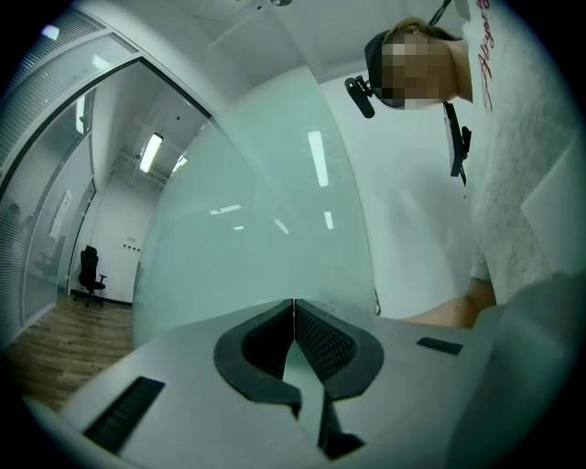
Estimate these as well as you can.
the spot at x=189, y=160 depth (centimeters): 67.8
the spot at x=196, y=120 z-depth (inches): 28.2
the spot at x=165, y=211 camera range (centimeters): 56.0
